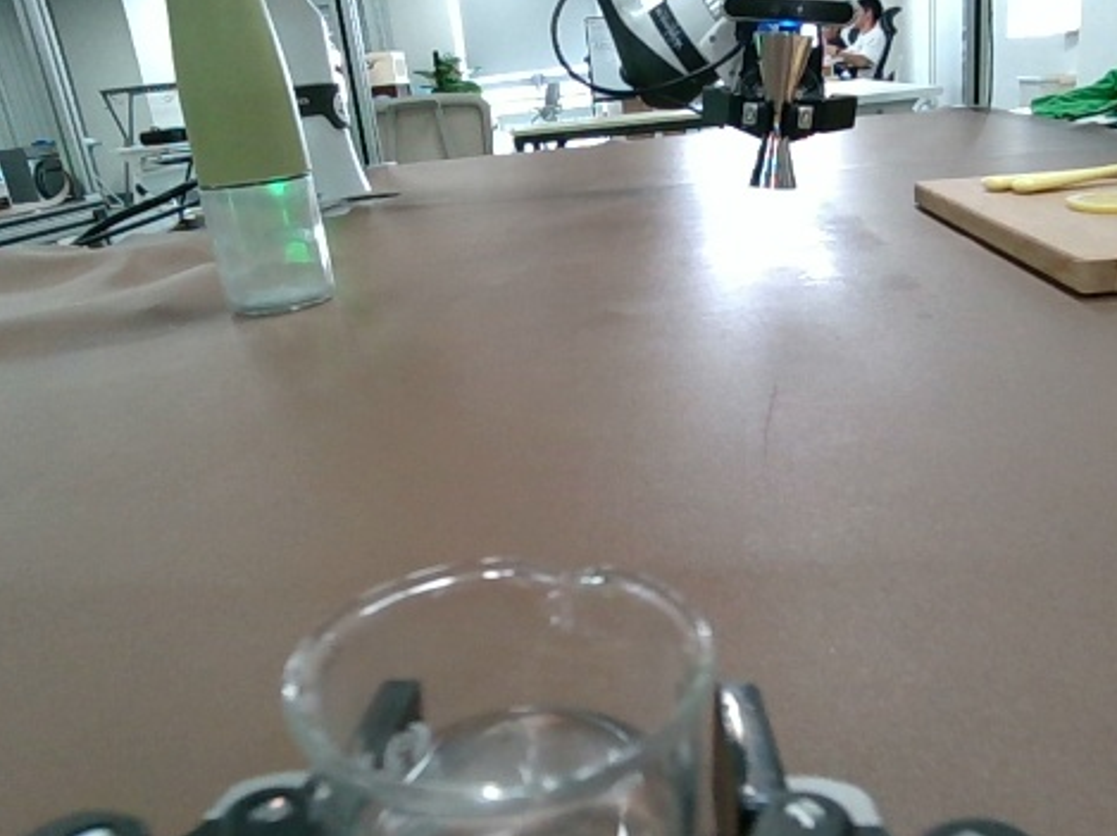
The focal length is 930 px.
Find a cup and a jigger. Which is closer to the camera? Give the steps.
Cup: at (501, 720), depth: about 17.2 cm
Jigger: at (782, 48), depth: about 68.3 cm
Comparison: 17.2 < 68.3
Answer: cup
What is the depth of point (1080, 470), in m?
0.268
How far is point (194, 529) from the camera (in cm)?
29.1
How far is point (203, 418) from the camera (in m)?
0.398
